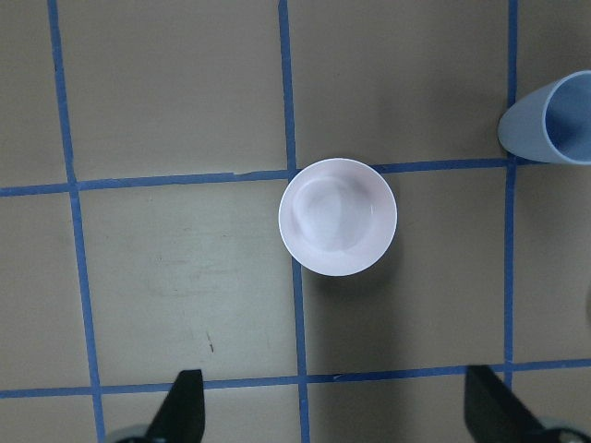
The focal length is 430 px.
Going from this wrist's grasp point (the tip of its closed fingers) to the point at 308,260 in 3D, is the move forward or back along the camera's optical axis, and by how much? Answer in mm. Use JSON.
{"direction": "forward", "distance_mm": 286}

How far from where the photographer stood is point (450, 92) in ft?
1.503

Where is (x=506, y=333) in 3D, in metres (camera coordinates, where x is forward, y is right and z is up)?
(0.493, 0.240, -0.127)

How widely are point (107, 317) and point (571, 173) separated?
1.780 ft

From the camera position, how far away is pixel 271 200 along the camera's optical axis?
471 mm

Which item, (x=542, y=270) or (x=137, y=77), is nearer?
(x=137, y=77)

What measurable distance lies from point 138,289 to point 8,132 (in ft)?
0.715

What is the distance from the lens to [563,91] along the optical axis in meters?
0.402

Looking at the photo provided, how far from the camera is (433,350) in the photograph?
0.495 m

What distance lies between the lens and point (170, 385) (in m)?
0.496

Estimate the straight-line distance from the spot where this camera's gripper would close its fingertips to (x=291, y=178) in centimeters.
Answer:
32.6

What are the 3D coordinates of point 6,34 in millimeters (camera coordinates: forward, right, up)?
(445, -305, 198)

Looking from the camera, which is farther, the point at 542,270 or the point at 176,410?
the point at 542,270

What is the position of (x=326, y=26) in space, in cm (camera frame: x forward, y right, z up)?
(44.8, 3.0, 20.6)

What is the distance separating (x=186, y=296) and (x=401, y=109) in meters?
0.315

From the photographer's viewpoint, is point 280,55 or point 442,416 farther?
point 442,416

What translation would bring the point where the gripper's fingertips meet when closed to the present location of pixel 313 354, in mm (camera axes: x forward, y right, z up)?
(334, 6, -94)

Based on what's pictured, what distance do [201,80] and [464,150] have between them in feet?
0.958

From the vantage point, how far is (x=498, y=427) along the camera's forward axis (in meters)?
0.121

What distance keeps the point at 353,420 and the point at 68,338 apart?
1.124 feet

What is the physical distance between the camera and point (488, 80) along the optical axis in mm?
457

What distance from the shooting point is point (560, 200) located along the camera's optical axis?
47.5 cm

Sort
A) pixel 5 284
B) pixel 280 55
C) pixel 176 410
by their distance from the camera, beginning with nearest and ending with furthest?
pixel 176 410, pixel 280 55, pixel 5 284

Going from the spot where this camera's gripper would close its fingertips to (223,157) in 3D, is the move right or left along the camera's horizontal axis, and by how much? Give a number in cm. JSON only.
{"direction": "left", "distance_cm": 9.4}

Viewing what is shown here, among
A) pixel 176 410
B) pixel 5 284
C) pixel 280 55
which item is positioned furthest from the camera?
pixel 5 284

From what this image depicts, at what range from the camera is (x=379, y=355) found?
495mm

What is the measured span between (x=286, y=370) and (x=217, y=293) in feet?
0.394
